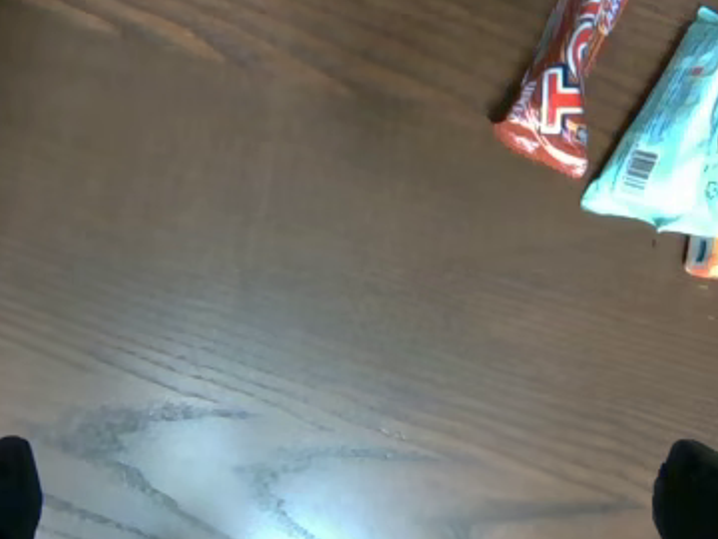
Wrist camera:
Question: Work out how far left or right the candy bar at (593, 24) is from the claw. No need to be exact.
Answer: Looks like 13 cm right.

Question: How should the TCP move vertically in its camera image, up or down, to point straight at the candy bar at (593, 24)?
Answer: Move the hand up.

Question: how far away is the candy bar at (593, 24) from the camera in this shot
No need to be exact.
Answer: 34 cm or so.

